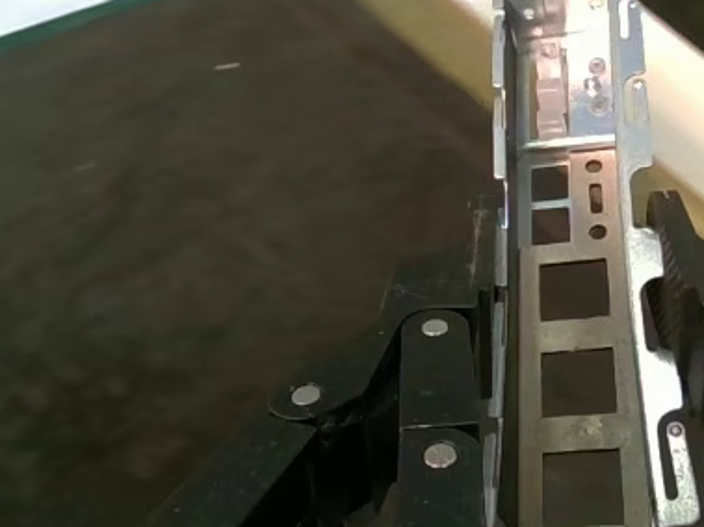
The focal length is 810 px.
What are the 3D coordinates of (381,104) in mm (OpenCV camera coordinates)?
(14, -69, 353)

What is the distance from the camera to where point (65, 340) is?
0.937 feet

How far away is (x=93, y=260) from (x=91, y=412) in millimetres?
56

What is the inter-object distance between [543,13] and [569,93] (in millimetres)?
23

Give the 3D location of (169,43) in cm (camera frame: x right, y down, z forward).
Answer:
(-7.5, -9.4, 36.1)

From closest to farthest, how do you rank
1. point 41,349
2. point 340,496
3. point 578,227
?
point 340,496 → point 578,227 → point 41,349

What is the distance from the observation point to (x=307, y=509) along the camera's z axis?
0.349 ft

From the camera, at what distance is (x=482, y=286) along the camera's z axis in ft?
0.438

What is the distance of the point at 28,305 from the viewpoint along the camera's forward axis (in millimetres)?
291

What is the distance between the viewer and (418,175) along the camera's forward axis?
33.4 centimetres

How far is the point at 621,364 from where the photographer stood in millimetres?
142

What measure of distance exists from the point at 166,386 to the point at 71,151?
10.4cm

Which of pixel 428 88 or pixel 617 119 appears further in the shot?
pixel 428 88

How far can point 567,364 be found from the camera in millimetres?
146

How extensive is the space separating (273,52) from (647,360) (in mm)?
264

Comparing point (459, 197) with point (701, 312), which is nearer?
point (701, 312)

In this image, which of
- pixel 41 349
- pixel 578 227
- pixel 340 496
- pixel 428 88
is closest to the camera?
pixel 340 496

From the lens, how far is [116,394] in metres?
0.277

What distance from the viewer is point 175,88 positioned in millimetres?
348

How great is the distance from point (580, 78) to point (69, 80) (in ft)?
0.762

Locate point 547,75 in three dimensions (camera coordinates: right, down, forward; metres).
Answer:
(0.046, -0.044, 0.184)

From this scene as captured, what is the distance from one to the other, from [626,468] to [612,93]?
86 millimetres

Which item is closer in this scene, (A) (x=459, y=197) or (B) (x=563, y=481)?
(B) (x=563, y=481)
